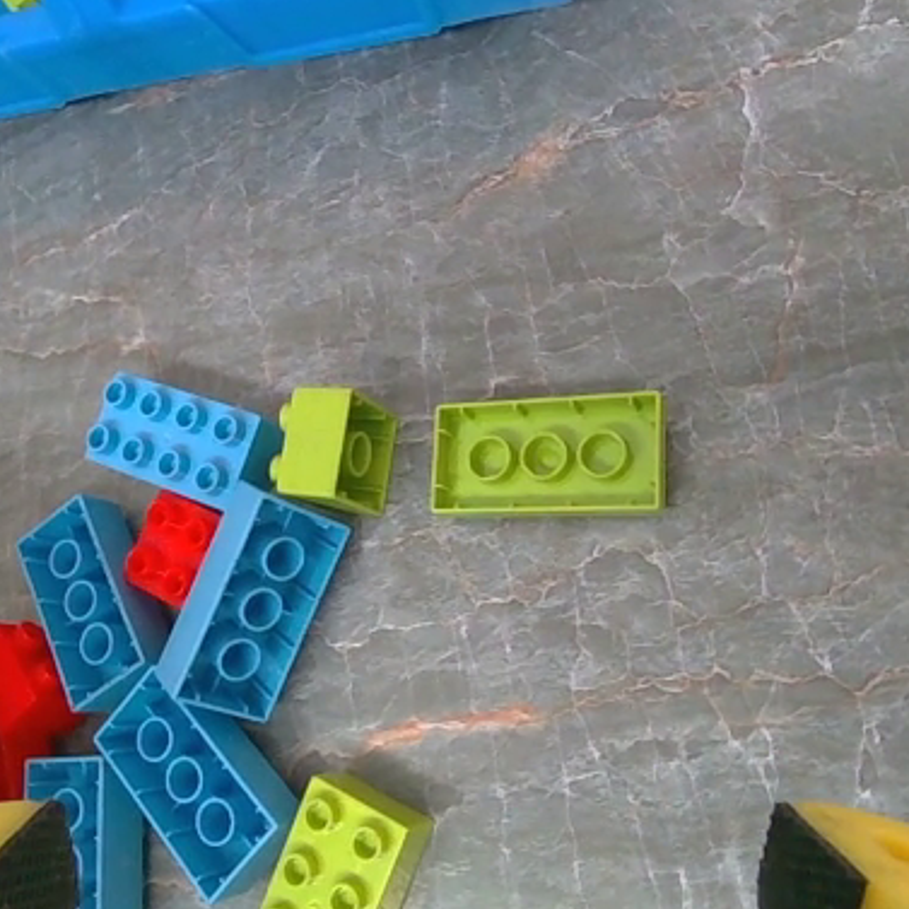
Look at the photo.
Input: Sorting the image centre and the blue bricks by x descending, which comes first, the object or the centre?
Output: the centre
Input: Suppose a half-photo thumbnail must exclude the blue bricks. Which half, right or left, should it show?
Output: right
